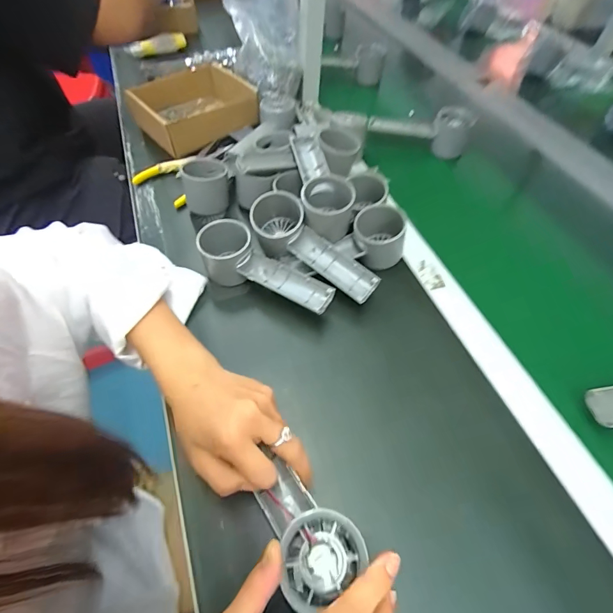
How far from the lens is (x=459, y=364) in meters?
0.360

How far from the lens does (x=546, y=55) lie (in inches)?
29.42

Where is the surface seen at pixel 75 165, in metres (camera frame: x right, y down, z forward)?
(-0.463, -0.281, 0.720)

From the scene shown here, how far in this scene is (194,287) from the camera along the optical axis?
38.6 cm

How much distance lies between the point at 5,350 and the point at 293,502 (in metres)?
0.229

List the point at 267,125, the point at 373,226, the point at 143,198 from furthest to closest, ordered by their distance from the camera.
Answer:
the point at 267,125 > the point at 143,198 > the point at 373,226

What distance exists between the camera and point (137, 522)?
1.305 ft

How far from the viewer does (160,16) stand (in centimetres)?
77.0

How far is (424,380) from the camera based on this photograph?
0.369m

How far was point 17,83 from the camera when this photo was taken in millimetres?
568

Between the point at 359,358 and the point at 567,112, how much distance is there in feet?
2.715

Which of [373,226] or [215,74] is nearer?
[373,226]

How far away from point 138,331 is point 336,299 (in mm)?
196

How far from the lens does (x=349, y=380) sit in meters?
0.384

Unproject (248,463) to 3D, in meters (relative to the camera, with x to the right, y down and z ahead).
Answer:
(-0.040, 0.106, 0.244)

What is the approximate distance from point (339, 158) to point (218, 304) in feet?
0.812

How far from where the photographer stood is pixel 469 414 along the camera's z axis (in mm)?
353

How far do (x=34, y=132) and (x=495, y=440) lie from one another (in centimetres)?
84.9

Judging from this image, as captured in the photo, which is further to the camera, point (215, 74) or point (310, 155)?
point (215, 74)

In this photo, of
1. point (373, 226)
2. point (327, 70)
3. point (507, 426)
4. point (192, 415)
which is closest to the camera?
point (192, 415)

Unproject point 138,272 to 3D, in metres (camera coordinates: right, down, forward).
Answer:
(-0.166, -0.033, 0.356)

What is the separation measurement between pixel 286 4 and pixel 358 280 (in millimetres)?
489

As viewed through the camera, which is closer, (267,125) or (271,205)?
(271,205)
